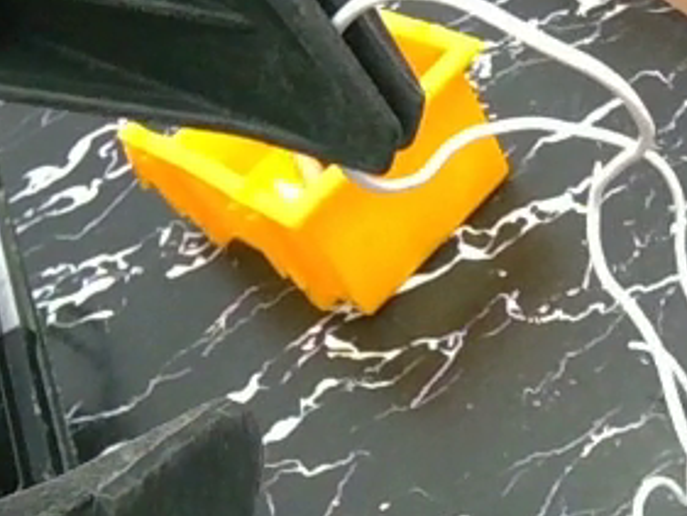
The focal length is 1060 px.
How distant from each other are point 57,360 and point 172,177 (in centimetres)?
12.1

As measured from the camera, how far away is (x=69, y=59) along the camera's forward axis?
203 mm

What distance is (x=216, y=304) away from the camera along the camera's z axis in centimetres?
55.3

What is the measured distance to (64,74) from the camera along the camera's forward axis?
0.666ft

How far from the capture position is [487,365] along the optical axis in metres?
0.447

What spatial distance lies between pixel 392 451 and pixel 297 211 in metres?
0.105

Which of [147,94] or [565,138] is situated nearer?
[147,94]

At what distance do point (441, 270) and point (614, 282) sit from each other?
0.088m

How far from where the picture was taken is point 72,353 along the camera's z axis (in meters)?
0.576

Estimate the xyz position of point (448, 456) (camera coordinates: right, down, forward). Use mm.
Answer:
(42, 79, 426)

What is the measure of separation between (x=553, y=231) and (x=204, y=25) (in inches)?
12.31

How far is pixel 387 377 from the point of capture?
1.538ft

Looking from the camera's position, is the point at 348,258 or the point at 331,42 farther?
the point at 348,258

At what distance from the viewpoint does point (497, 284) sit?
0.475m

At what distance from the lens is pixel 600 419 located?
1.324ft

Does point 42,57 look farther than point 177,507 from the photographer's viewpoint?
Yes

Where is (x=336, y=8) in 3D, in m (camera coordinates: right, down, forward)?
(0.000, -0.043, 0.192)
